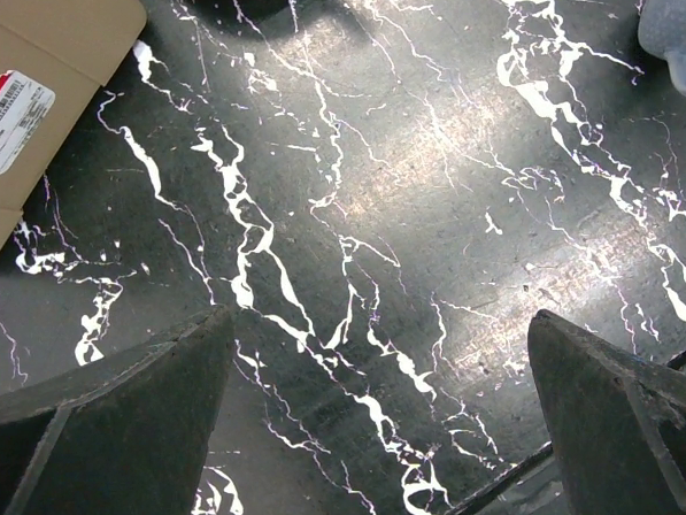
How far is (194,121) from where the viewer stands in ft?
1.06

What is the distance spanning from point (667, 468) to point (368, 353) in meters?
0.24

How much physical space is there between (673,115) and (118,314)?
0.37 m

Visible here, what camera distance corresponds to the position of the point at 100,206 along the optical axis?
328mm

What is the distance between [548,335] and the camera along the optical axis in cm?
12.7

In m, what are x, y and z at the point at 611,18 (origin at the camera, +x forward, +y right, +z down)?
(0.295, 0.168, -0.150)

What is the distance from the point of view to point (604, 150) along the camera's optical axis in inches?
11.59

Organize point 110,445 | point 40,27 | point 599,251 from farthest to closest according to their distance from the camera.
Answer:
1. point 599,251
2. point 40,27
3. point 110,445

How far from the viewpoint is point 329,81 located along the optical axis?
31.3 cm

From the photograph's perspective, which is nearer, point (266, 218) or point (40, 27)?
point (40, 27)

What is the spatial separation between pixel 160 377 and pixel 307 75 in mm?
252

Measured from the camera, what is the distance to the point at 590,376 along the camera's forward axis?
0.327ft

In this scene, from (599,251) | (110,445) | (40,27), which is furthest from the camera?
(599,251)

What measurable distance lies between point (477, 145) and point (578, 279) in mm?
104

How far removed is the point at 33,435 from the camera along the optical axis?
0.07m

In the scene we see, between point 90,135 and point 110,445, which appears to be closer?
point 110,445

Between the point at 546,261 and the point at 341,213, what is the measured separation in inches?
5.13

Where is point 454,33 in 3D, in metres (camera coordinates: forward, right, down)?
(0.305, 0.070, -0.140)

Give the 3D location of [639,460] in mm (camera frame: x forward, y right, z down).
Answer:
(80, 51, 35)

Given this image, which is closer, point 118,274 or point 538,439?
point 538,439

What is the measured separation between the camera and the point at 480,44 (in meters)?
0.30

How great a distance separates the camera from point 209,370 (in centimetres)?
13.4

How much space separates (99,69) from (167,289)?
13.6 cm
